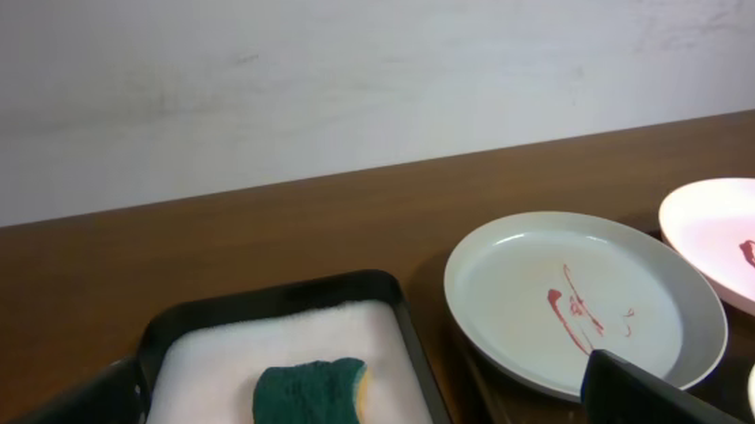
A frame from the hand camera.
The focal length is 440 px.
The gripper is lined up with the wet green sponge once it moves 0.04 metres to the left and 0.14 metres down.
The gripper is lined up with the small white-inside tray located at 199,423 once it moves 0.10 metres to the left and 0.16 metres down.
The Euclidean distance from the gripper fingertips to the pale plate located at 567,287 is 0.30 metres.
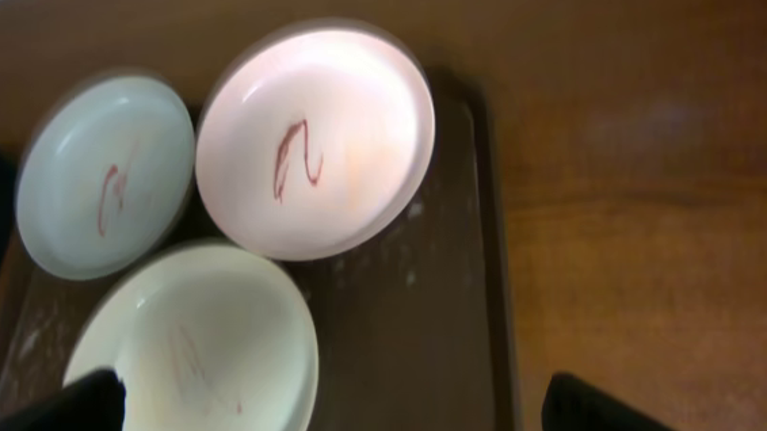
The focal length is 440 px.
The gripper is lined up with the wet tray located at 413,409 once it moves 0.05 metres to the right and 0.14 metres down.
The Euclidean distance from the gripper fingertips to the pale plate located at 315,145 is 0.27 metres.
